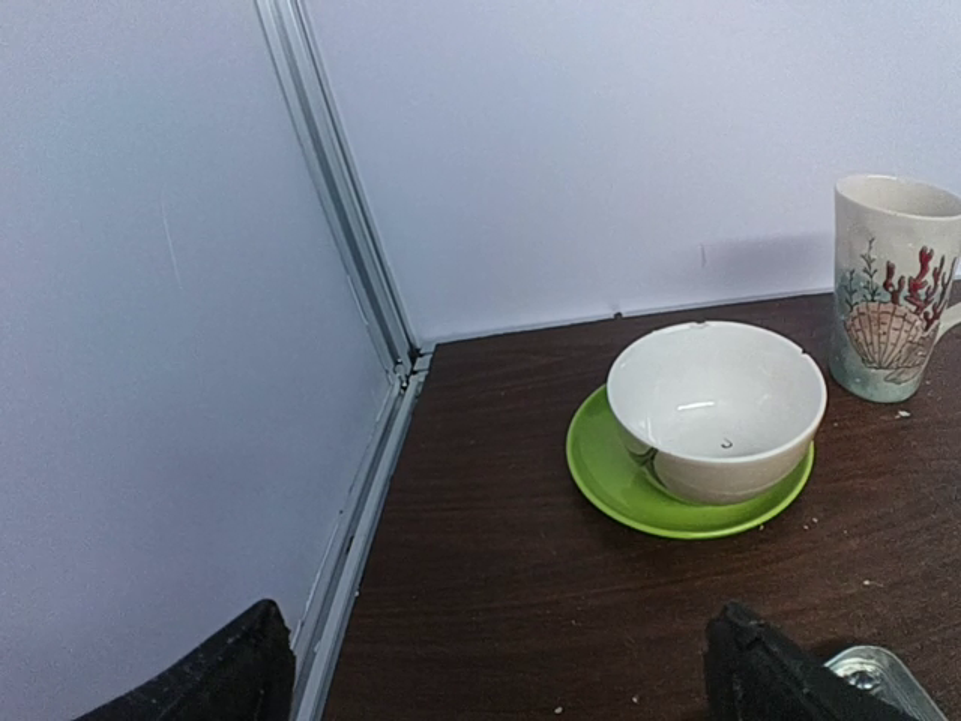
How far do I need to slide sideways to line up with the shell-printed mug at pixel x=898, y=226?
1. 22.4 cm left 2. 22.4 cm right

2.

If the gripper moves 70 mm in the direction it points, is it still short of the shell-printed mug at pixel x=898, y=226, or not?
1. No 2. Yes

2.

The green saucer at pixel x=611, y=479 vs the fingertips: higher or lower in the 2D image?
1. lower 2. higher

2.

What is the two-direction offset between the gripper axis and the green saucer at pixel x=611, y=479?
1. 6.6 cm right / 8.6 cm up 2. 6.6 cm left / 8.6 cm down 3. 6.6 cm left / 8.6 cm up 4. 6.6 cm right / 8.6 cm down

4.

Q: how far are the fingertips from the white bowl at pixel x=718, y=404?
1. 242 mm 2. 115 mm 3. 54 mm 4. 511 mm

1.

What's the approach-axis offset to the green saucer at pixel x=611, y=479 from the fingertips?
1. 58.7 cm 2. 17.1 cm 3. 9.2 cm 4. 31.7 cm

2.

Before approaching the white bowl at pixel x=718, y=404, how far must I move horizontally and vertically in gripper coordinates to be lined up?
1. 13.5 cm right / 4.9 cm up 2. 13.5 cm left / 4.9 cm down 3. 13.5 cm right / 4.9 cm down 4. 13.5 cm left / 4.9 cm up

3.

